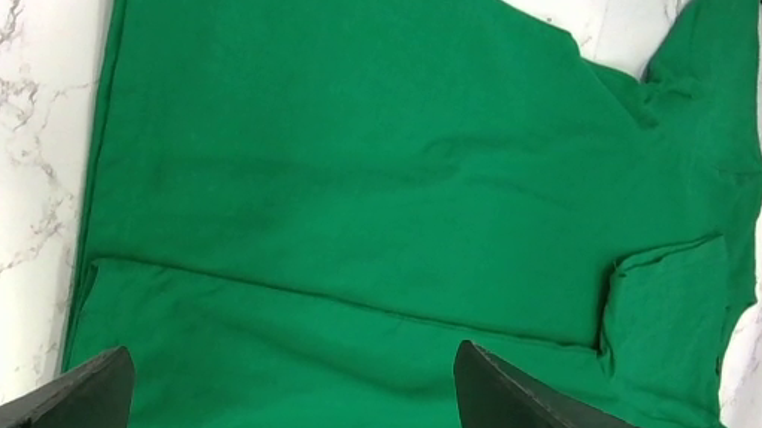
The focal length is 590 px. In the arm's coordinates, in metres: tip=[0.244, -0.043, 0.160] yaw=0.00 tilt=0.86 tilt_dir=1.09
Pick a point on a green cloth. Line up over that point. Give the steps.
Green cloth: at (360, 167)
Going straight down, the gripper lands at: (151, 286)
Offset right in the picture ~ 0.119 m
Offset up in the picture ~ 0.057 m
Picture right, in the arm's axes = (cos(yaw), sin(yaw)) = (cos(0.00), sin(0.00)) = (1.000, 0.000)
Picture up, in the arm's axes = (-sin(yaw), cos(yaw)) = (0.000, 1.000)
Move = offset right * picture right + offset up * picture up = 0.119 * (1.000, 0.000) + 0.057 * (0.000, 1.000) = (0.119, 0.057) m
New position = tip + move = (0.244, -0.043) + (0.119, 0.057) = (0.363, 0.014) m
Length of the move = sqrt(0.119**2 + 0.057**2) = 0.132 m
Lined up already (within 0.02 m)? 0.132 >= 0.02, so no
